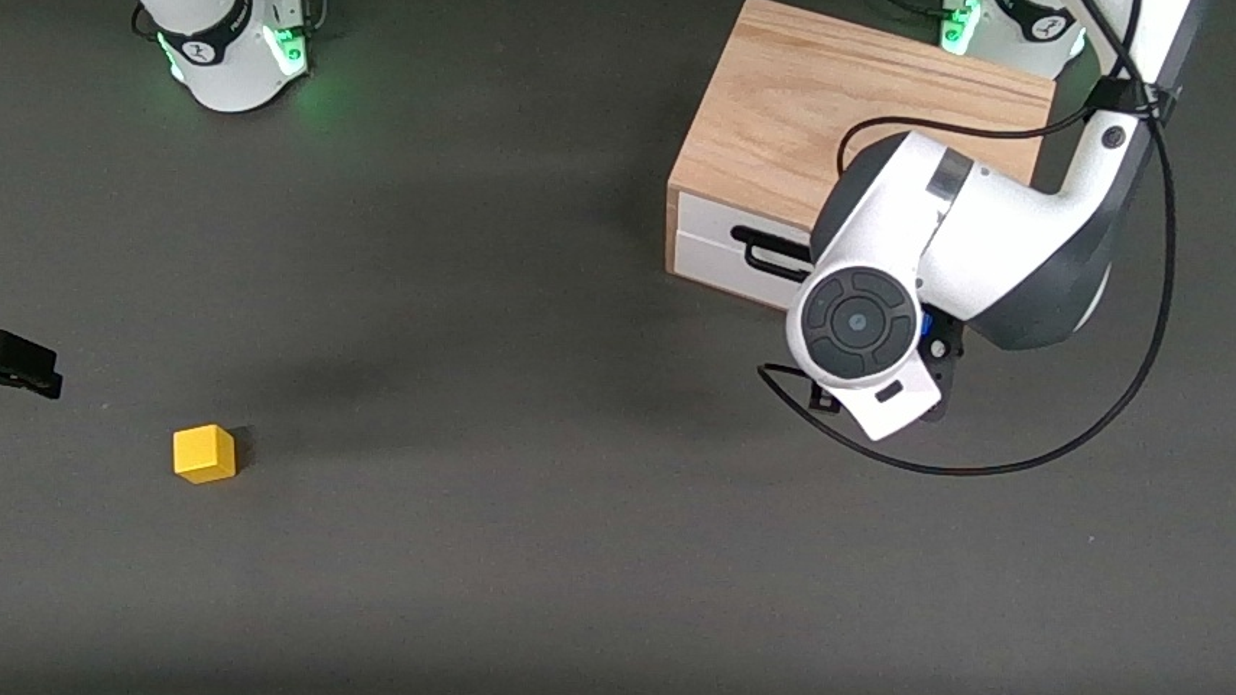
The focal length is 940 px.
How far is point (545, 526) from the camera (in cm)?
105.7
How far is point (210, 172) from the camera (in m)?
1.238
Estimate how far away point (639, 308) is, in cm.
114.5
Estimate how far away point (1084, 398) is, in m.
1.077
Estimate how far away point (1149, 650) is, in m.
0.979
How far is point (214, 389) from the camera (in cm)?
112.8
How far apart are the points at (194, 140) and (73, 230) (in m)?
0.192
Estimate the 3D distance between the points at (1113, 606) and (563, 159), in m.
0.818
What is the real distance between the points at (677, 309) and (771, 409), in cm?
16.6
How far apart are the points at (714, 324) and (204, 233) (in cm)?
66.0
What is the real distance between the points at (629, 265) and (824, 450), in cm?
32.5
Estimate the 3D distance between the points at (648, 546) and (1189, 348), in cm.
66.8
